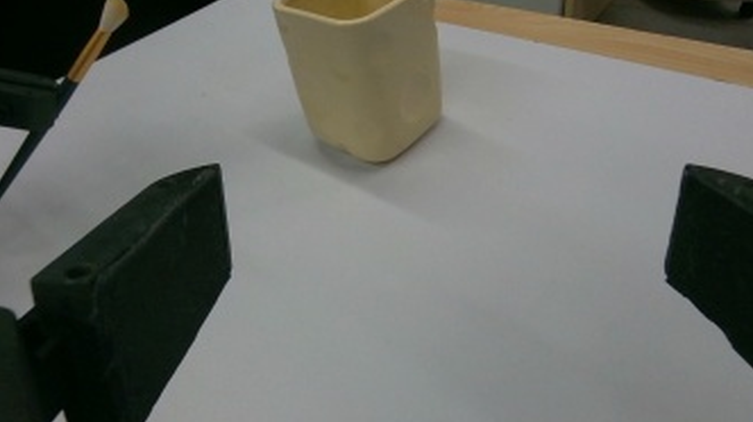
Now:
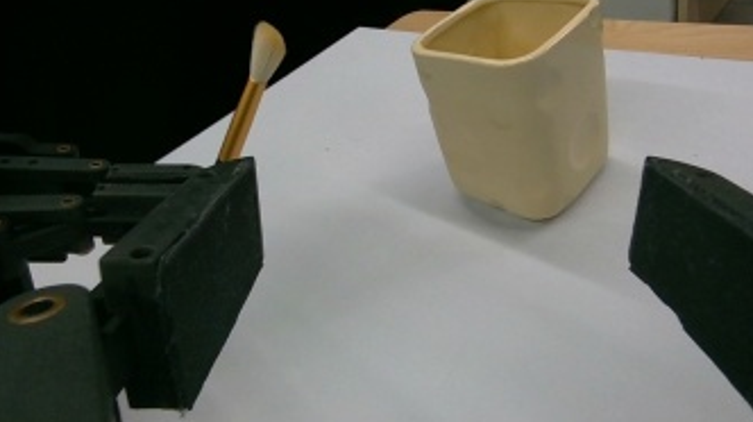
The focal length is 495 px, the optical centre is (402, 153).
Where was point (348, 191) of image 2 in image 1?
[216, 133]
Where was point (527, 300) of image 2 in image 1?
[354, 225]
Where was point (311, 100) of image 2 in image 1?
[194, 48]
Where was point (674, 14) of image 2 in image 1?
[562, 9]
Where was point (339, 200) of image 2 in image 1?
[207, 140]
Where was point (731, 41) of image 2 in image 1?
[566, 32]
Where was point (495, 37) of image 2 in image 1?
[355, 3]
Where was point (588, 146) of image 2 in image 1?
[419, 102]
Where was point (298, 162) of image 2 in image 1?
[172, 104]
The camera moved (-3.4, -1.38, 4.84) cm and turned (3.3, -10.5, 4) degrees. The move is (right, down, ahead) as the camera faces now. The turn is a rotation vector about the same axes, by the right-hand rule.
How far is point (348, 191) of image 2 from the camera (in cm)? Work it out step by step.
Same point in image 1: (216, 133)
Lens distortion: small
Corrected for the turn = (216, 133) rotated by (-3.3, 10.5, -4) degrees = (314, 171)
Parallax in x = 314 - 348 = -34 px
Pixels from centre = 314 - 402 = -88 px
Depth = (focal length * move right - pixels from centre * move ahead) / parallax = (495 * (-3.4) - (-88) * 4.84) / (-34) = (-1683 - (-425.92)) / (-34) = -1257.08 / (-34) = 37.0 cm
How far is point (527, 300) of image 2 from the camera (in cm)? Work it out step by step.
Same point in image 1: (354, 225)
Lens distortion: small
Corrected for the turn = (354, 225) rotated by (-3.3, 10.5, -4) degrees = (451, 254)
Parallax in x = 451 - 527 = -76 px
Pixels from centre = 451 - 402 = 49 px
Depth = (focal length * move right - pixels from centre * move ahead) / parallax = (495 * (-3.4) - 49 * 4.84) / (-76) = (-1683 - 237.16) / (-76) = -1920.16 / (-76) = 25.3 cm
